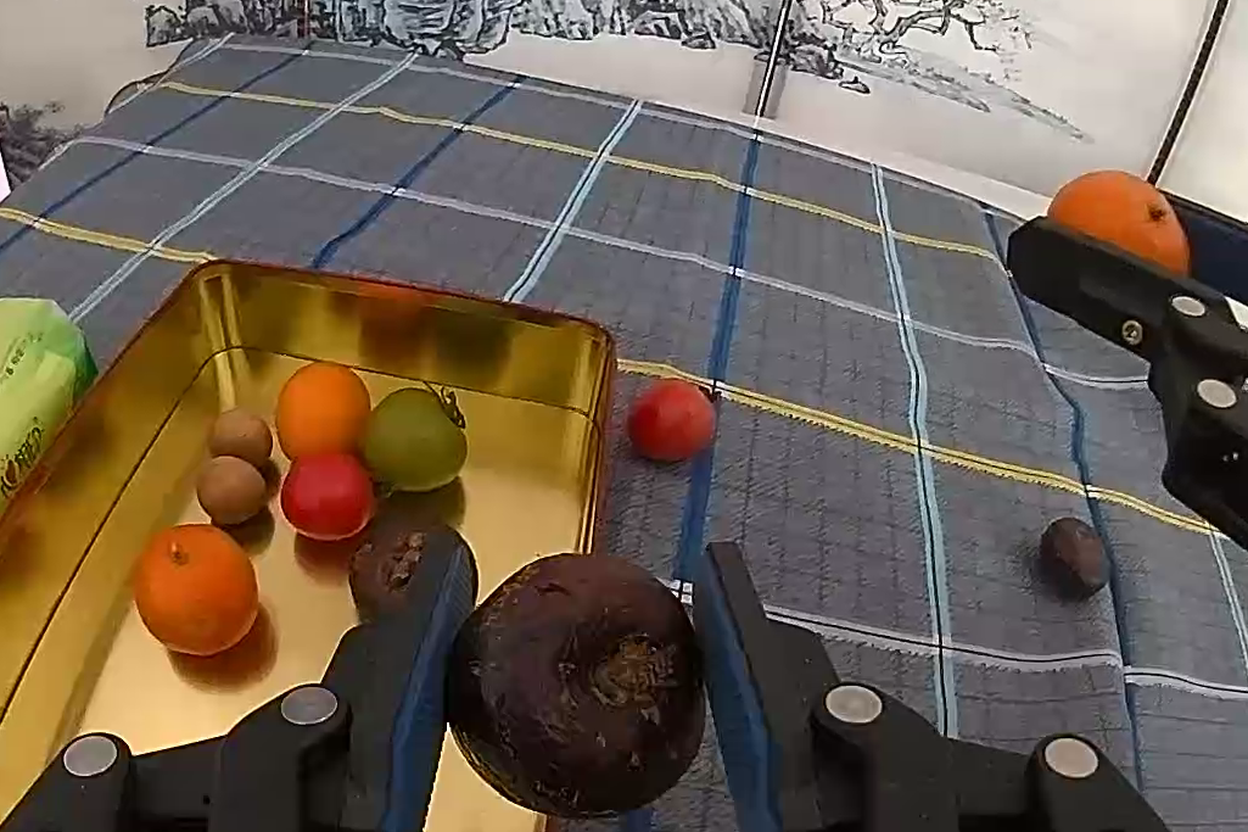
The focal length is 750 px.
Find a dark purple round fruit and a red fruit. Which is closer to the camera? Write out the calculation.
Dark purple round fruit: at (577, 690), depth ≈ 9.2 cm
Red fruit: at (671, 422), depth ≈ 28.7 cm
Depths: 9.2 < 28.7
Closer to the camera: dark purple round fruit
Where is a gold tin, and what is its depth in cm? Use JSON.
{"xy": [78, 470], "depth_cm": 21.2}
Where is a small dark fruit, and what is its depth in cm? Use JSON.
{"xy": [1073, 558], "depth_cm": 25.9}
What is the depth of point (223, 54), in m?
0.61
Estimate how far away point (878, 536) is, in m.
0.29
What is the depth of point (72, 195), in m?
0.40
